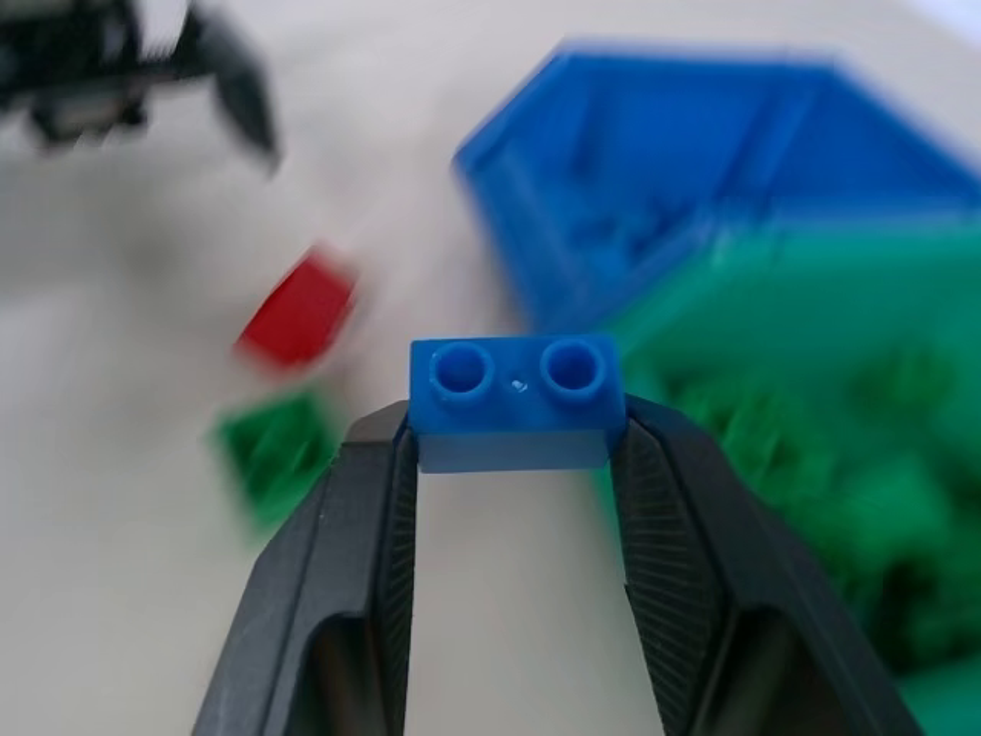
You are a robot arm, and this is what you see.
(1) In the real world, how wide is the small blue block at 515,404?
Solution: 3.2 cm
